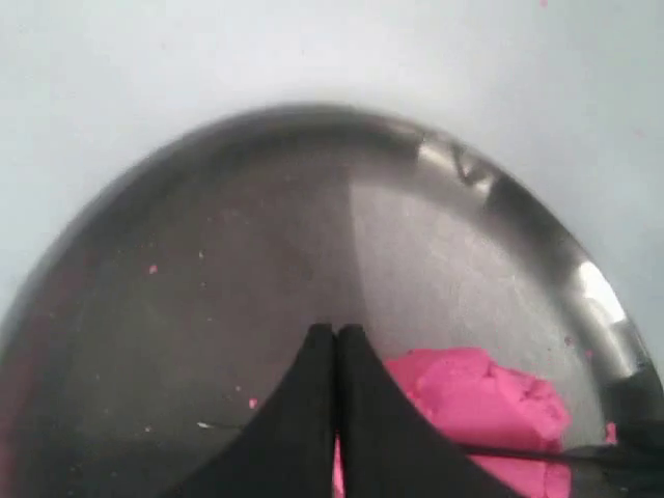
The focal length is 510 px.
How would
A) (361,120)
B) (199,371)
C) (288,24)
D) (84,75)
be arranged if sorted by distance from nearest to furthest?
(199,371) < (84,75) < (361,120) < (288,24)

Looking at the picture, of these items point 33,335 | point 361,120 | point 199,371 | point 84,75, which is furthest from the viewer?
point 361,120

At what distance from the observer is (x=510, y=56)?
302mm

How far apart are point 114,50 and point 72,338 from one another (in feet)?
0.351

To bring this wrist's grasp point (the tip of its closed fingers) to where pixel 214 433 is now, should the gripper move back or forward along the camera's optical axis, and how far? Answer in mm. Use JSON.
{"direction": "forward", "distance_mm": 37}

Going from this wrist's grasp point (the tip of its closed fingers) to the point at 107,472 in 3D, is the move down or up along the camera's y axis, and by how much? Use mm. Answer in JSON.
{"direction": "down", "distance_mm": 35}

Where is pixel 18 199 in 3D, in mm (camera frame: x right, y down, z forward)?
(-96, -8, 158)

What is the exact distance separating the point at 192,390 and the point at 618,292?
220mm

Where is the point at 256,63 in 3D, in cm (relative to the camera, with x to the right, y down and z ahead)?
(-3.1, -6.8, 21.5)

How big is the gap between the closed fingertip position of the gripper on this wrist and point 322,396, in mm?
36

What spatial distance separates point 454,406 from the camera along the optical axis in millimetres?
166

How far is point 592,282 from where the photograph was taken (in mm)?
240

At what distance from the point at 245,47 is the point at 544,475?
7.65 inches

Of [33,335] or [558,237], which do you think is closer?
[33,335]

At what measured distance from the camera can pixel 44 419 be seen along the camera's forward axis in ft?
0.434

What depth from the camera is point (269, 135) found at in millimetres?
188

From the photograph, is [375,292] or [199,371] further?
[375,292]

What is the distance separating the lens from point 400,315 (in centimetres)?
20.1

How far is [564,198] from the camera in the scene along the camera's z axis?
0.276m

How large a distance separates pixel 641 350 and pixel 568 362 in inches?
1.55

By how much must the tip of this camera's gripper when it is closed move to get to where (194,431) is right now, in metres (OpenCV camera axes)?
(-0.043, 0.030, 0.035)

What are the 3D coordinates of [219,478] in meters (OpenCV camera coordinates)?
(-0.013, 0.030, 0.062)

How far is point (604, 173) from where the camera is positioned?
0.988 ft

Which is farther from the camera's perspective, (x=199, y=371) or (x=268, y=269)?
(x=268, y=269)

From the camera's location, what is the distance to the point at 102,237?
0.482 feet

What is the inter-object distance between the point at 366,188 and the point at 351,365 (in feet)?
0.416

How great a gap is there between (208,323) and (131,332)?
24 millimetres
